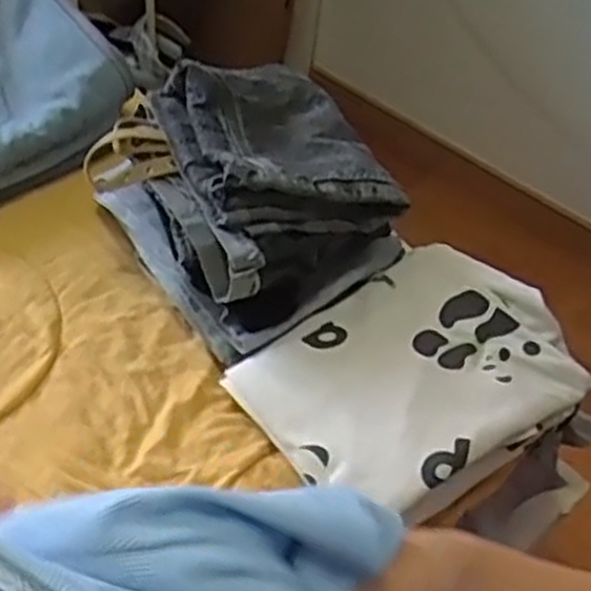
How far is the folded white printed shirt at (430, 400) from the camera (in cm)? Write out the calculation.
Edges: (294, 470), (544, 299)
Physical size ≈ 26.8 cm
Size in the image = √((544 - 294)² + (470 - 299)²) = 303 px
Focal length ≈ 810 px
Distance = focal length × physical size / size in the image = 810 × 26.8 / 303 = 71.6 cm
